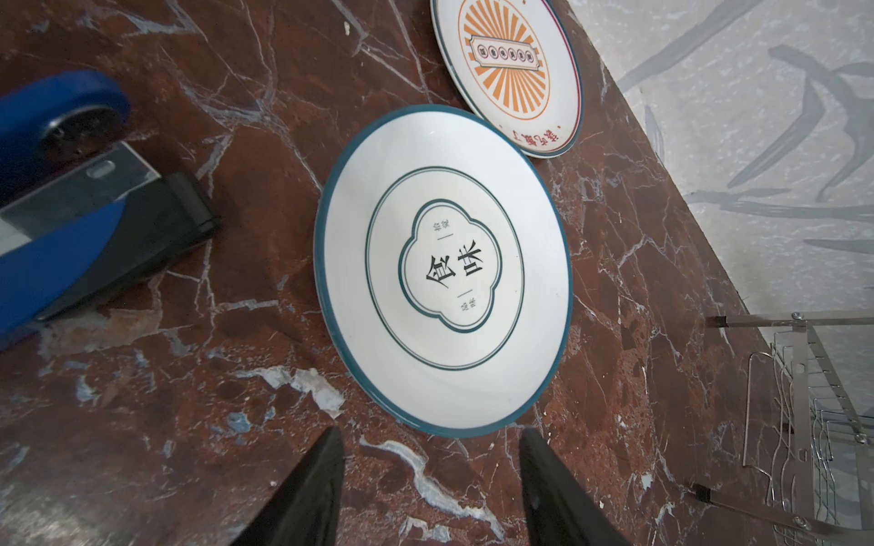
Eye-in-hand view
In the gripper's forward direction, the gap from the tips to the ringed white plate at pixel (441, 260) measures 0.13 meters.
